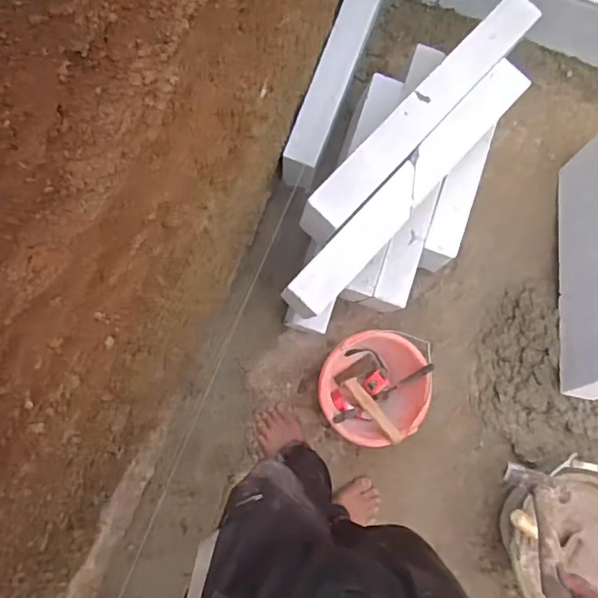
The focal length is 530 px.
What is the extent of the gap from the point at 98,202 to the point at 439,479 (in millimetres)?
1132

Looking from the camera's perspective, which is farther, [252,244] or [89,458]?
[252,244]

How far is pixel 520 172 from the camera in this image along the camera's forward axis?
4.495 feet

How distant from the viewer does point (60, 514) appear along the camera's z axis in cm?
68.9

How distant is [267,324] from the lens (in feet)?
4.268

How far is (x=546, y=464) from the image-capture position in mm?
1260

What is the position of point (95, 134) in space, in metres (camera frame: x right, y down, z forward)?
(-0.158, -0.128, 0.404)

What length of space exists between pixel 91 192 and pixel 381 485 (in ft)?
3.469

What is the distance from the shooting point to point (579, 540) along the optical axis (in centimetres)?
113.4

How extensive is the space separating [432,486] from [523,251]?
626 mm

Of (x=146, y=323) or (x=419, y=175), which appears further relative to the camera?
(x=419, y=175)

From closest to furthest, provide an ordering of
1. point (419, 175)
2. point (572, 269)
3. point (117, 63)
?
point (117, 63) → point (419, 175) → point (572, 269)

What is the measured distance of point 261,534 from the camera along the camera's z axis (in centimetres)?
52.2

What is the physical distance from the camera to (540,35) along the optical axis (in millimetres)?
1419

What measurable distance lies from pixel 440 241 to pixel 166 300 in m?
0.660

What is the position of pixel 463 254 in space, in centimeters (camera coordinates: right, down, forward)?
(41.6, -11.3, 132.0)

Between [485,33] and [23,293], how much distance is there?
38.31 inches

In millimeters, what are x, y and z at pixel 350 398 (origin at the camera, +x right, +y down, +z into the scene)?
(120, 230, 1242)

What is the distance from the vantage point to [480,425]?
1.312 m

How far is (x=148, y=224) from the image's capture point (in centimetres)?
55.2

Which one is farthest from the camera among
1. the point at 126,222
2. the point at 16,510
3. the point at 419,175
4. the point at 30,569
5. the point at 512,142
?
the point at 512,142

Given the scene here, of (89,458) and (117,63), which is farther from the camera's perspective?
(89,458)

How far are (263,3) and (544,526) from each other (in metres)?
0.767
